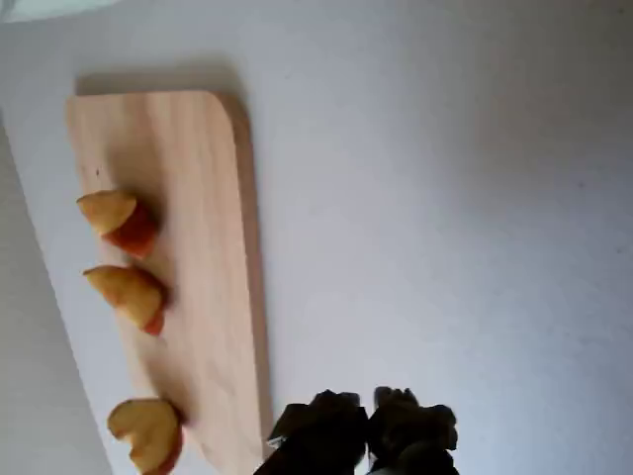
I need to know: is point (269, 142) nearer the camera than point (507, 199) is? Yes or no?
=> No
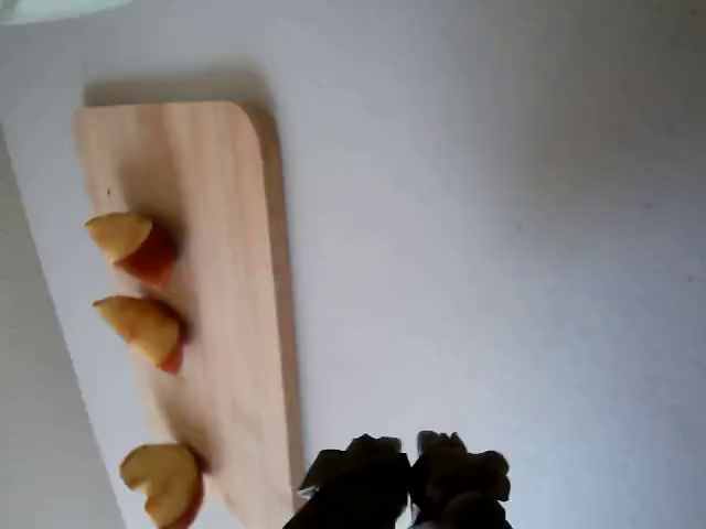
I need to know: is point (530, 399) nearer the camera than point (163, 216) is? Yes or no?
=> Yes
